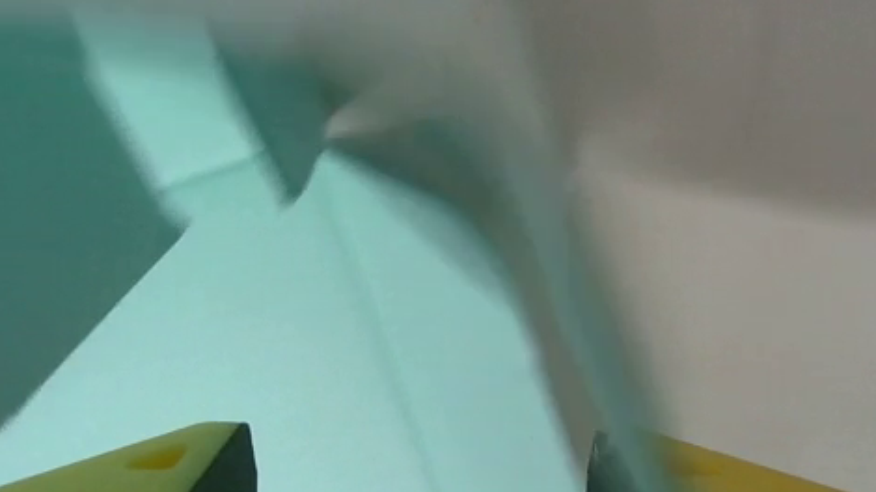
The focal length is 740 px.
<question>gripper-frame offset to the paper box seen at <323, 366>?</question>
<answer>19 mm to the left / 23 mm down / 46 mm forward</answer>
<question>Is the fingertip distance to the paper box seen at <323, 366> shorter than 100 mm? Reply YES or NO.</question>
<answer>YES</answer>
